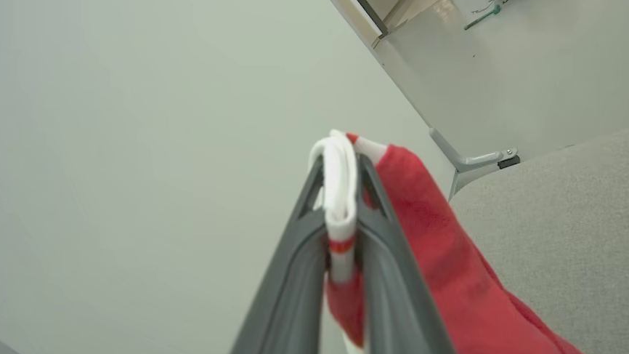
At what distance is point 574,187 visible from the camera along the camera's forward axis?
477mm

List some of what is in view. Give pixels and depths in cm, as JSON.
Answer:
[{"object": "plain pale wall", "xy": [49, 76], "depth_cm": 50.3}, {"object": "grey metal bracket", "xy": [469, 162], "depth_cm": 110.8}]

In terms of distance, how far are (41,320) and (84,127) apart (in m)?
0.25

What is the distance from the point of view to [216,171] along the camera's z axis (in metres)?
0.61

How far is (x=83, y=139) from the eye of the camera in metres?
0.51

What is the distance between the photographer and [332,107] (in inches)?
32.57

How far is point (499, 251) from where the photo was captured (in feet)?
1.61

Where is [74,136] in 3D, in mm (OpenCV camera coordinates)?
(-337, -58, 504)

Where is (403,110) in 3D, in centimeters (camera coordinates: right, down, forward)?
(25.8, -19.4, 100.6)

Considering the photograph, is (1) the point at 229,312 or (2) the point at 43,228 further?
(1) the point at 229,312

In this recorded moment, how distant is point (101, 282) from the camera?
481 millimetres

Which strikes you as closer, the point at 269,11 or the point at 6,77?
the point at 6,77

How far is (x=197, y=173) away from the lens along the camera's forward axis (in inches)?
23.39

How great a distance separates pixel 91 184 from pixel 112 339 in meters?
0.20

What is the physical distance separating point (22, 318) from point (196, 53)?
1.539 ft

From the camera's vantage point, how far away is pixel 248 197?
0.64 m

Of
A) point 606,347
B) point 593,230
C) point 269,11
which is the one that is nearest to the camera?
point 606,347

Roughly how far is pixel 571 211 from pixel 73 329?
645 mm
